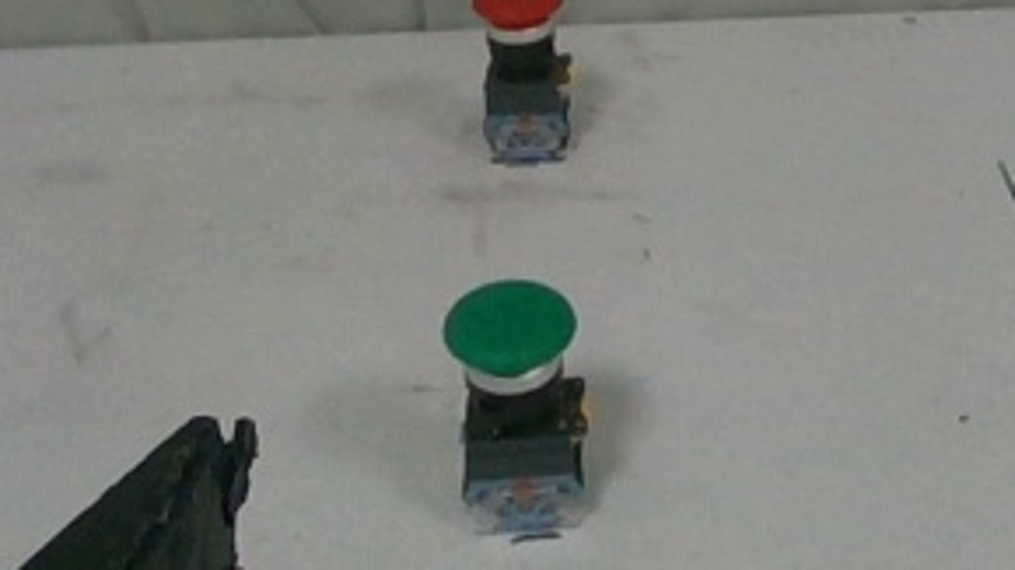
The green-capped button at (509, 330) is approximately 3.7 cm in width.
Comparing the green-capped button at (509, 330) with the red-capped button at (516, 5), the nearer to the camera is the green-capped button.
